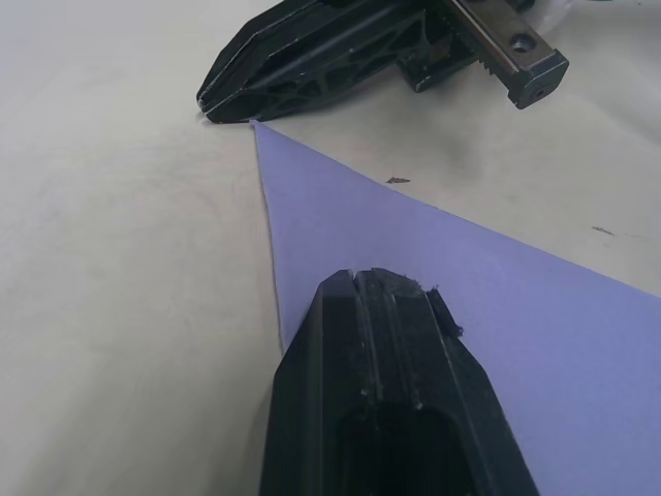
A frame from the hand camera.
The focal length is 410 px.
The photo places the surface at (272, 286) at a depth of 9.7 centimetres.
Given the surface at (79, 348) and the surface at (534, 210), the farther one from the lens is the surface at (534, 210).
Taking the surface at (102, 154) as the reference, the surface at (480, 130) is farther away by 2.0 centimetres.
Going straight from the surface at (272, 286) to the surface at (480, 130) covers 9.5 centimetres.
